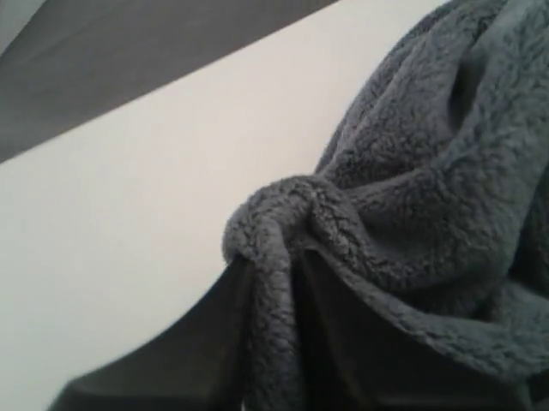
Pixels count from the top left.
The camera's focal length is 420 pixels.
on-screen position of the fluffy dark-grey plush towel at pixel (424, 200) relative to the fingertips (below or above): above
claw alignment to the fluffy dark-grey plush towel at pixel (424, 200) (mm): right: 41, then up: 26
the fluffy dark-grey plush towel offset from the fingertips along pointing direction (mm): 9
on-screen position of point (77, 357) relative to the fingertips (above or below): below
